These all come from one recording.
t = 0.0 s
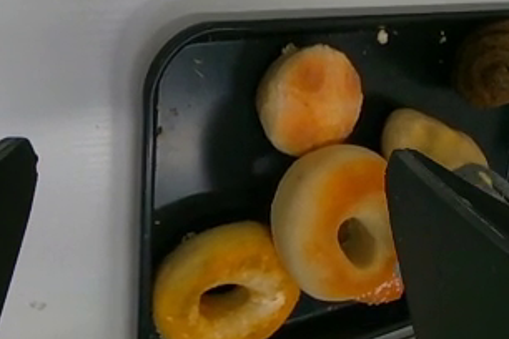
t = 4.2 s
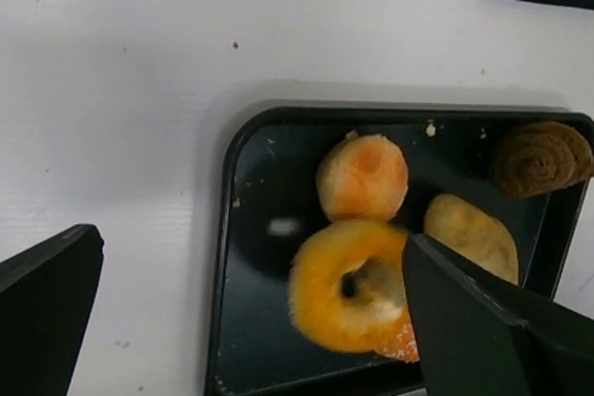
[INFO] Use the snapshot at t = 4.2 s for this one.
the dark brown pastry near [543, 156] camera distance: 0.407 metres
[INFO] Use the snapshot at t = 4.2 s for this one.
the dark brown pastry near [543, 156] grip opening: 0.072 metres
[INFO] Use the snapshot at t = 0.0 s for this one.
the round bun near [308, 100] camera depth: 0.362 metres
